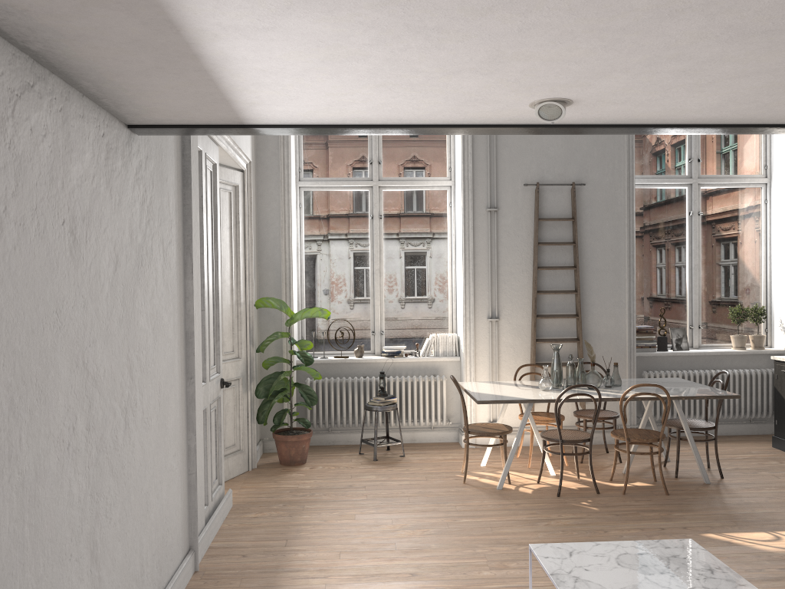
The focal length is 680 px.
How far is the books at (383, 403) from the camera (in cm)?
695.8
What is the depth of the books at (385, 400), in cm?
696.1
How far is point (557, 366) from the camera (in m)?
6.21
